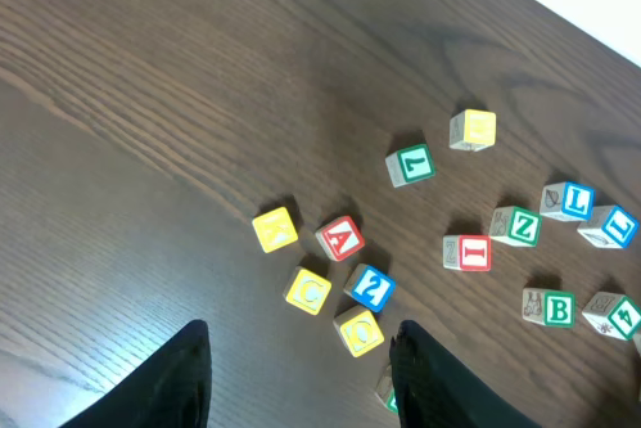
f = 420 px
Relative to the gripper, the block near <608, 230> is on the right.
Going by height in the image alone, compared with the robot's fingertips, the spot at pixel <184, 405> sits lower.
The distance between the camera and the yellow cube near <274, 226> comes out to 34.8 centimetres.
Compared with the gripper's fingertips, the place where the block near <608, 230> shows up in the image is higher.
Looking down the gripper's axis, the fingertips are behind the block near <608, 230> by 26.3 centimetres.
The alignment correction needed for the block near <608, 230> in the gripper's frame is 29.0 centimetres right and 12.6 centimetres down.
